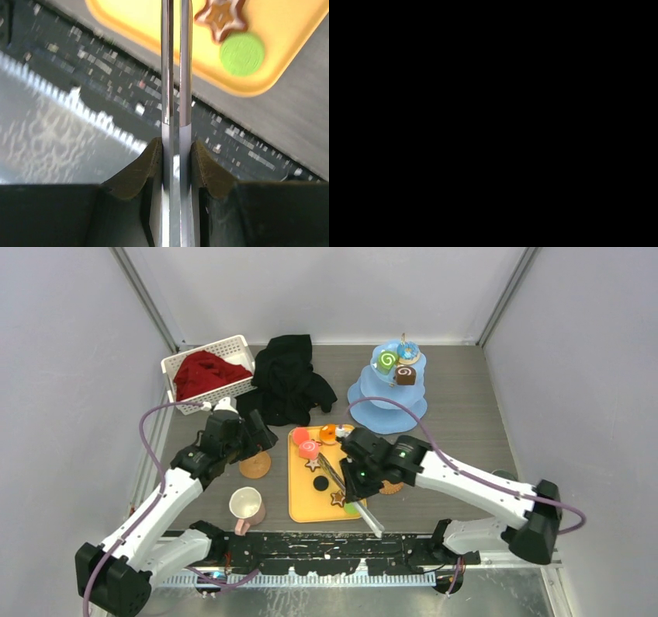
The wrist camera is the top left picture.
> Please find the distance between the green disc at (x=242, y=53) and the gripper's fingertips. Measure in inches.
5.2
